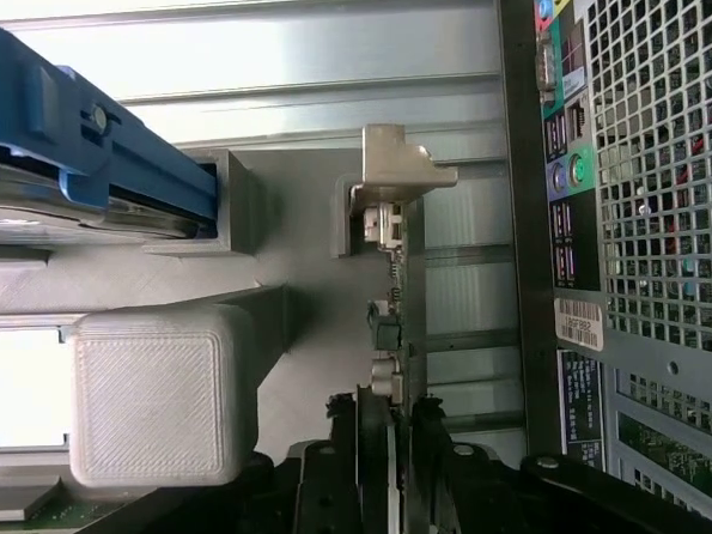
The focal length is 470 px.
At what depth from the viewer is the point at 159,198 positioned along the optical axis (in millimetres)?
125

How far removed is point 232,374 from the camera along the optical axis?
7.5cm

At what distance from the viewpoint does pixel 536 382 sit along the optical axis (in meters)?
0.203

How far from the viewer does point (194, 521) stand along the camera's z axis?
85mm

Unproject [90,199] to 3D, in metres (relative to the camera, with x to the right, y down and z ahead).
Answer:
(-0.051, -0.013, 0.091)

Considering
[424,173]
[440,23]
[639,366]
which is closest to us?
[424,173]

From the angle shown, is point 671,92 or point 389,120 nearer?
point 671,92

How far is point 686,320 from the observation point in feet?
0.408

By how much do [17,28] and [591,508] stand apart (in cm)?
28.5

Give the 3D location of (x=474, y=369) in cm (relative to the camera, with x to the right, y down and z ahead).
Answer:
(5.5, 4.8, 21.9)

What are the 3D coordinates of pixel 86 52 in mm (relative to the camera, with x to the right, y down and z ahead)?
(-124, -99, 217)

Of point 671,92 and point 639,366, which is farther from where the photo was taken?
point 639,366

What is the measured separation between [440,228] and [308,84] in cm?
9.0

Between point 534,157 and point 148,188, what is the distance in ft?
0.508

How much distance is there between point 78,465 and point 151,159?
7.3 cm

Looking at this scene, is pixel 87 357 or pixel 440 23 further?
pixel 440 23

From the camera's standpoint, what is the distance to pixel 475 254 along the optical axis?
21.8 centimetres

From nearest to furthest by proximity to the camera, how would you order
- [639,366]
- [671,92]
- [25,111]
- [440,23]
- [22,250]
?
[25,111] < [671,92] < [639,366] < [22,250] < [440,23]

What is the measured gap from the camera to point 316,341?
213mm

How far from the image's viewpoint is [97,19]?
0.713 feet

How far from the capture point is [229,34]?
0.217 m

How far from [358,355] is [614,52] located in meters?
0.149

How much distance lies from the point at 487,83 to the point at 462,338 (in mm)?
118
